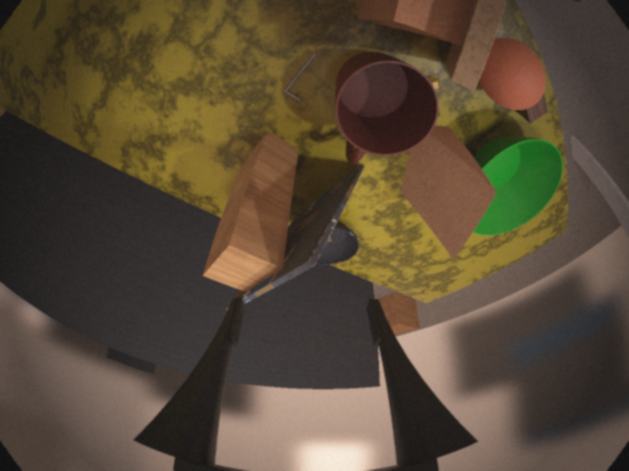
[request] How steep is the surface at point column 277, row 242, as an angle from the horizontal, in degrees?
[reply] 90 deg
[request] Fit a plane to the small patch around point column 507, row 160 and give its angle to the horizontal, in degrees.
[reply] 0 deg
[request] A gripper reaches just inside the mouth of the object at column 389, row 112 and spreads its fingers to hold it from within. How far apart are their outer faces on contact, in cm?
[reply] 8 centimeters
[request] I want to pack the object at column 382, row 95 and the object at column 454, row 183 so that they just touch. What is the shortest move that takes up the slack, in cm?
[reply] 3 centimeters
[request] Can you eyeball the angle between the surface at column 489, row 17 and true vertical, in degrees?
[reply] 64 deg
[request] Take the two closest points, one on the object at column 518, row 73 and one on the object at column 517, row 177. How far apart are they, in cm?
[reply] 3 centimeters
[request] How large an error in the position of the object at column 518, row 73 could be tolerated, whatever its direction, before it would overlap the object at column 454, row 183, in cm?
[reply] 6 centimeters
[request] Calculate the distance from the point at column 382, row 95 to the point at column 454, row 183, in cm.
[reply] 12 centimeters
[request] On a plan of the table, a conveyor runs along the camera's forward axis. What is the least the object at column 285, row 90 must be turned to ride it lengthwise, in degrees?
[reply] 36 deg
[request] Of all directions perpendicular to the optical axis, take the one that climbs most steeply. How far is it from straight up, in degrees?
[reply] 37 deg
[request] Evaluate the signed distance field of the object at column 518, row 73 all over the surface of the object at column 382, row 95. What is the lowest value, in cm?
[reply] 6 centimeters
